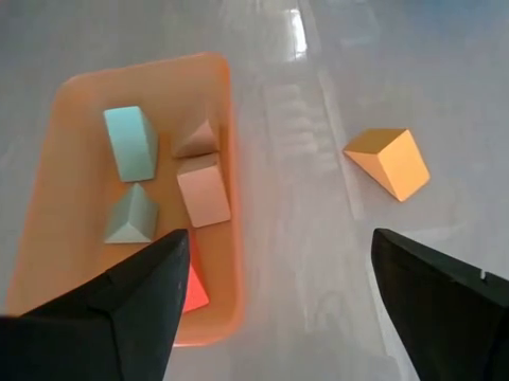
Operator: Along the hand's own axes, what displacement gets it to the orange block @ x=383, y=149?
Robot: You'd move 81 millimeters to the right, 2 millimeters up and 127 millimeters forward.
Operator: Need to know: does aligning with the orange tray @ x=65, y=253 require a leftward move of the jaws? (yes/no)
Robot: yes
Operator: Along the line the hand is pointing, how far ahead of the fingertips does the orange tray lie?
Robot: About 103 millimeters along the axis.
Operator: Please state the horizontal and vertical adjustment that aligns the gripper's axis with the green block @ x=133, y=135.
Robot: 96 millimeters to the left and 2 millimeters up should do it.
Operator: Depth of the green block @ x=133, y=135 from the viewer?
Robot: It's roughly 267 millimeters from the lens.
